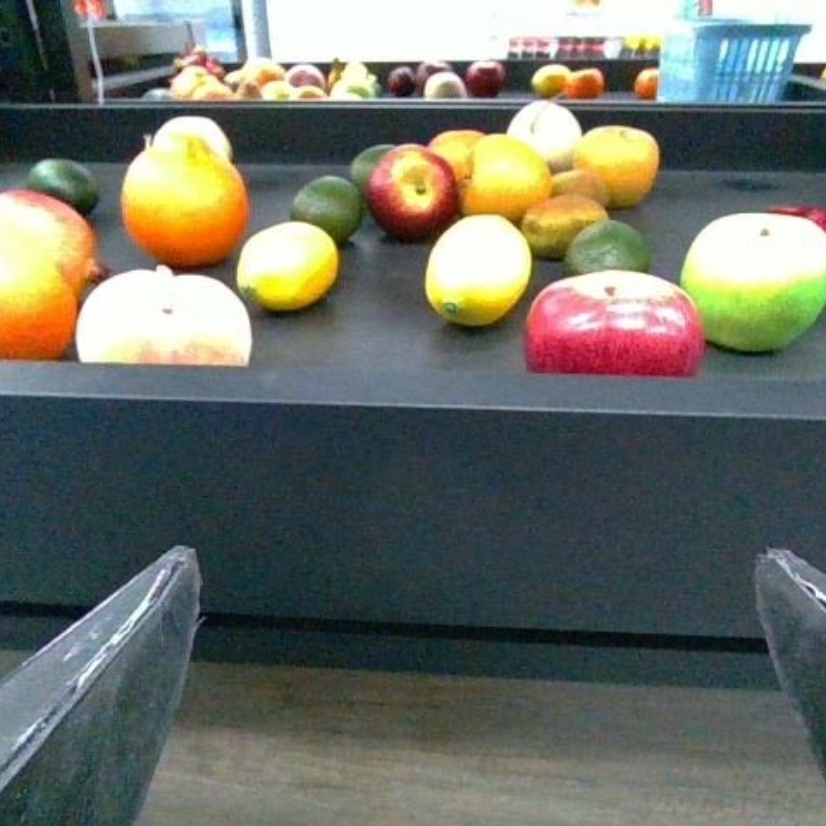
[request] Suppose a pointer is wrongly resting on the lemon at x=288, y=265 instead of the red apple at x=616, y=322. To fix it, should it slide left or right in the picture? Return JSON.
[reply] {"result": "right"}
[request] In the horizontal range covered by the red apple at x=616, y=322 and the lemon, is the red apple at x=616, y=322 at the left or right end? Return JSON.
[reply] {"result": "right"}
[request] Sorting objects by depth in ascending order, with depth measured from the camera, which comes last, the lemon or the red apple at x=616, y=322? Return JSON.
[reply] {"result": "the lemon"}
